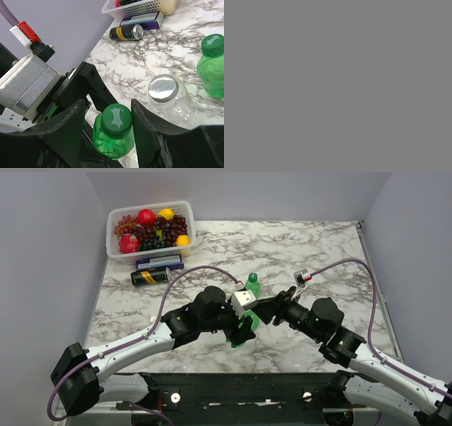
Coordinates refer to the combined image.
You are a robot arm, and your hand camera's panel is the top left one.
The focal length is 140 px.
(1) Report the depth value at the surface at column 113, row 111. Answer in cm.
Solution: approx. 14cm
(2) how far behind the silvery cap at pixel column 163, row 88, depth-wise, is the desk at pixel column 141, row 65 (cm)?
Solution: approx. 23cm
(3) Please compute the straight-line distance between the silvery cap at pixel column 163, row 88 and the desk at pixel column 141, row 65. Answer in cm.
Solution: approx. 24cm
